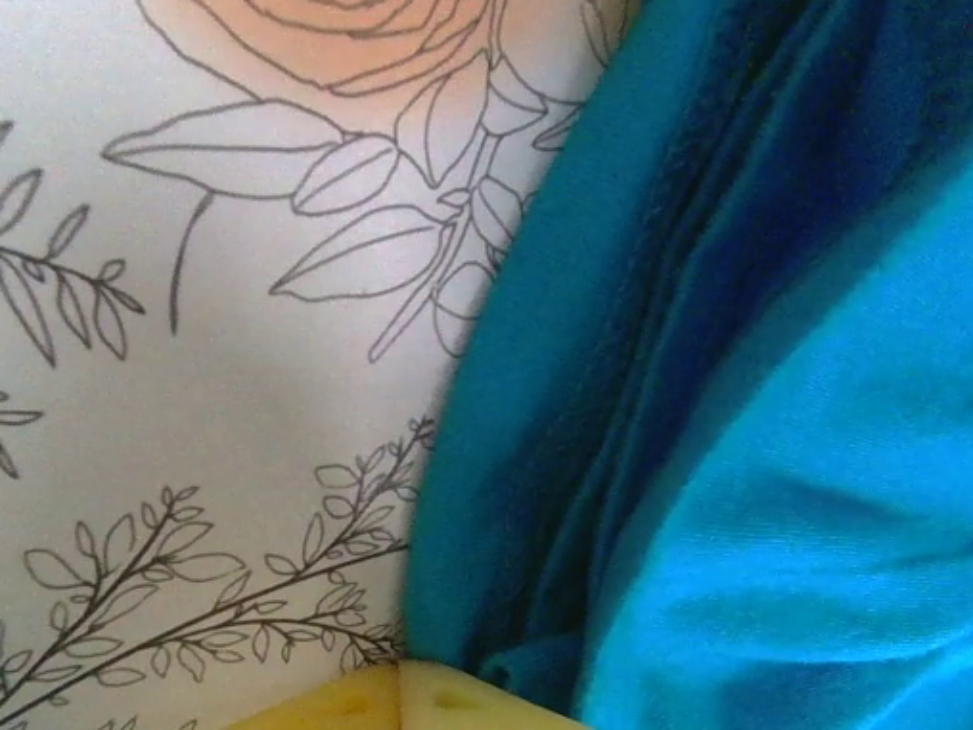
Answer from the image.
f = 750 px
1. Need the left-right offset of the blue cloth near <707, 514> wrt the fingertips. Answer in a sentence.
The lateral offset of the blue cloth near <707, 514> from the gripper fingertips is 4.0 cm right.
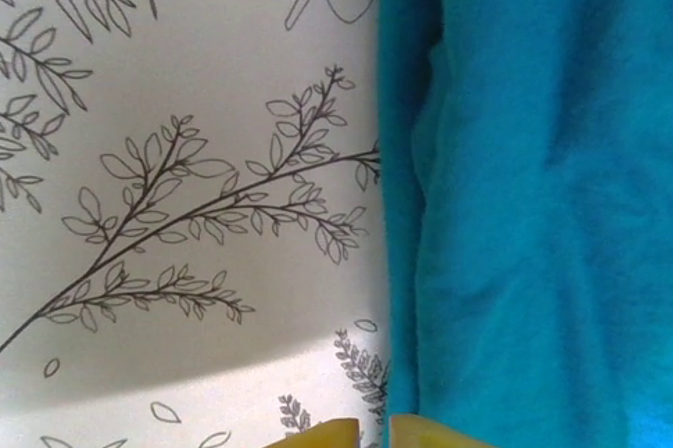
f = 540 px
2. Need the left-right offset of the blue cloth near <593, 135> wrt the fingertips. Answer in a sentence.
The lateral offset of the blue cloth near <593, 135> from the gripper fingertips is 4.0 cm right.
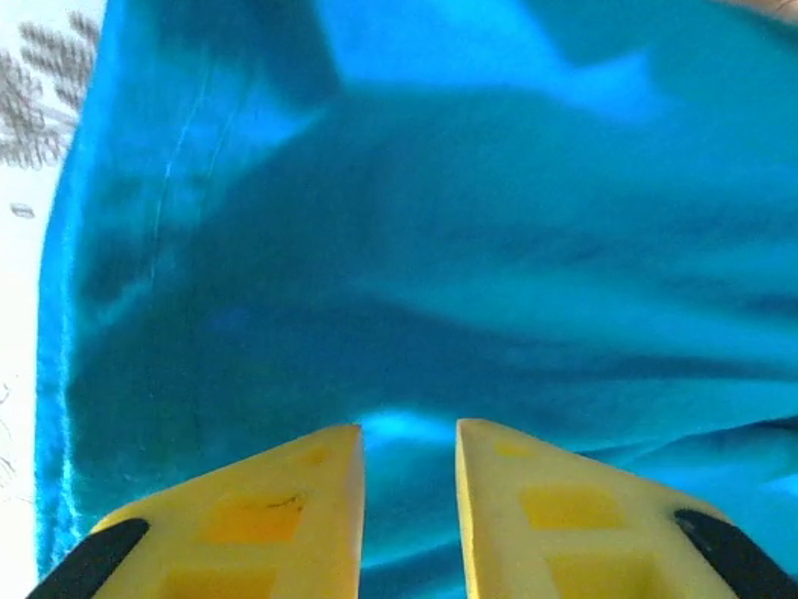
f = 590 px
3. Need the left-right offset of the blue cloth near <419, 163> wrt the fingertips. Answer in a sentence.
The lateral offset of the blue cloth near <419, 163> from the gripper fingertips is 0.2 cm right.
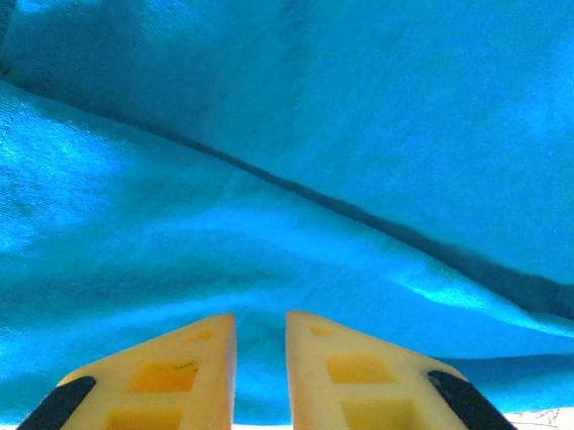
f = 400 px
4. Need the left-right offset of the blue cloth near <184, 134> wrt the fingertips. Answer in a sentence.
The lateral offset of the blue cloth near <184, 134> from the gripper fingertips is 2.4 cm left.
